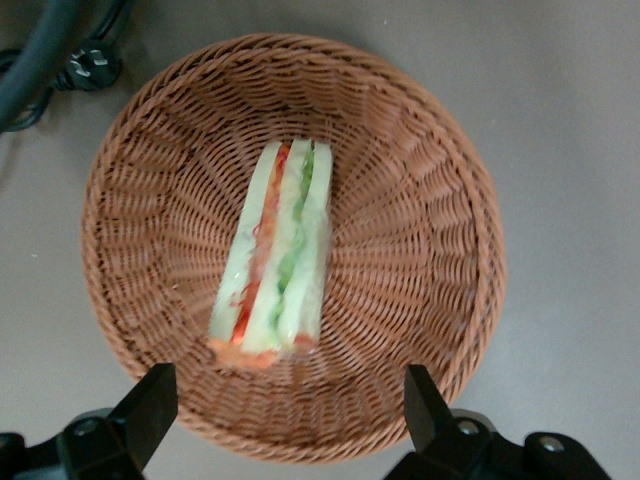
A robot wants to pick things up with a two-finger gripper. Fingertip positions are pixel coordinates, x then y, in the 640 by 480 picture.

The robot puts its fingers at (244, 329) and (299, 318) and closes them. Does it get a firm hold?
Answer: No

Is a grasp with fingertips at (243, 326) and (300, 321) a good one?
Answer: No

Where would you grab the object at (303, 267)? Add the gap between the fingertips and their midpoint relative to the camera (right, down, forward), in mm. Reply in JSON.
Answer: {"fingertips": [[205, 294], [335, 303]], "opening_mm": 73, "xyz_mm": [-29, 29, 209]}

